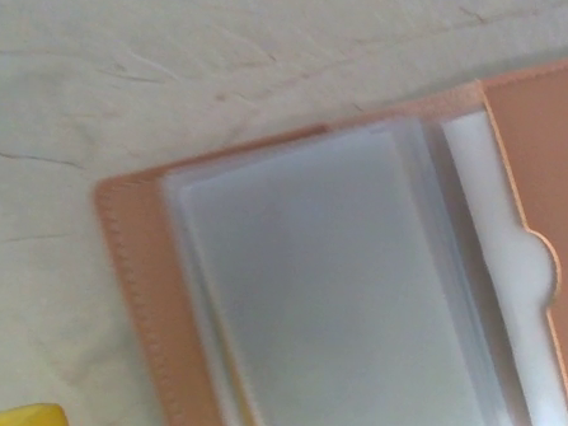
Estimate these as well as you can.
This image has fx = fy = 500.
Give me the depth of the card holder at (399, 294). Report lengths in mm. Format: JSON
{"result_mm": 121}
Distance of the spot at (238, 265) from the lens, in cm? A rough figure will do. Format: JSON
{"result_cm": 12}
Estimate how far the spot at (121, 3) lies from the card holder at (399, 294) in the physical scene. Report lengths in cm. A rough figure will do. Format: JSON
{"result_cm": 10}
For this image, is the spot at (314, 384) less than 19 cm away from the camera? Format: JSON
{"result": true}
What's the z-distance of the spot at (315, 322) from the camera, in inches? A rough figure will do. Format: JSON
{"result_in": 5}
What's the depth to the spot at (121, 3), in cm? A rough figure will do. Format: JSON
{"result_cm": 13}
